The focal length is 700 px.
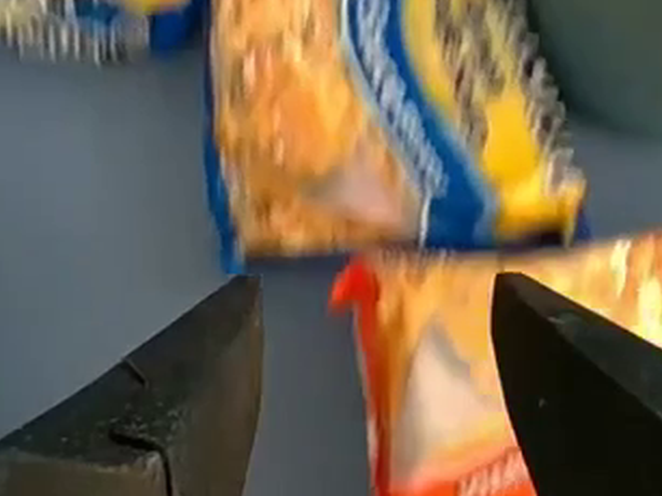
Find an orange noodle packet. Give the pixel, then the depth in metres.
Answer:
(453, 417), 0.162 metres

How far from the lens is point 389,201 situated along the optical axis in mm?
183

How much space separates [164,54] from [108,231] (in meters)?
0.061

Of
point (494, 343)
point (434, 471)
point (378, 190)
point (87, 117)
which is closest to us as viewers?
point (494, 343)

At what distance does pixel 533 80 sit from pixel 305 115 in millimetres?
68

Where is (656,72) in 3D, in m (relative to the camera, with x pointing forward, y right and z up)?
(0.202, 0.095, 0.052)

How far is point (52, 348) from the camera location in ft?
0.607

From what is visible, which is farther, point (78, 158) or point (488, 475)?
point (78, 158)

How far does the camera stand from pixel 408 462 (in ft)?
0.524

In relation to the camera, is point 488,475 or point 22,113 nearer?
point 488,475

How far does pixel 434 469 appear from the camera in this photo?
159mm

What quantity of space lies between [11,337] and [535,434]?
0.466 feet

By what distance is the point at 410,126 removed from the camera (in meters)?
0.189

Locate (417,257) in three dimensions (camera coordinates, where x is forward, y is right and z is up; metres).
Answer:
(0.177, 0.022, -0.002)

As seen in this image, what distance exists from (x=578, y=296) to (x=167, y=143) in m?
0.123

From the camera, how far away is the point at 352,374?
194mm

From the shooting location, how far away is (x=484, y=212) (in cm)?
18.6

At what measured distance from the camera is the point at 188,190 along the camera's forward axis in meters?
0.205
